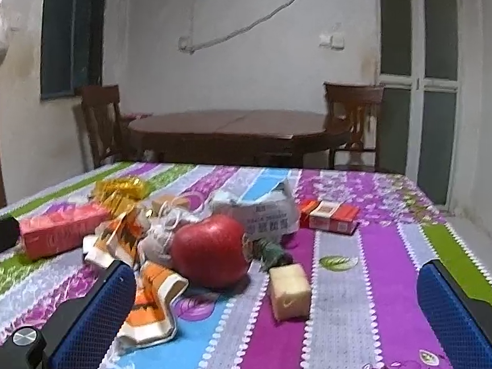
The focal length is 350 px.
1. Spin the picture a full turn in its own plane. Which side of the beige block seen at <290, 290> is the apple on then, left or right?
left
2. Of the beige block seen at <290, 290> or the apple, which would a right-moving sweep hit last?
the beige block
